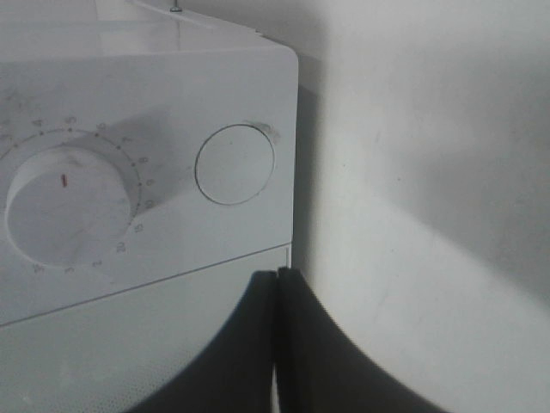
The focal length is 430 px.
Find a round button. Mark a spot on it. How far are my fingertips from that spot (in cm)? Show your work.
Where the fingertips would meet: pixel (275, 301), depth: about 12.0 cm
Round button: pixel (235, 163), depth: about 18.4 cm
Forward = object depth - fingertip depth = 18.4 - 12.0 = 6.4 cm
Right of the fingertips: about -1.7 cm
Down from the fingertips: about -4.2 cm
Total distance = sqrt(forward^2 + right^2 + down^2) = sqrt(6.4^2 + (-1.7)^2 + (-4.2)^2) = 7.8 cm
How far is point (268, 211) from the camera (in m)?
0.20
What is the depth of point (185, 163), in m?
0.17
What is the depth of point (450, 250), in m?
0.14
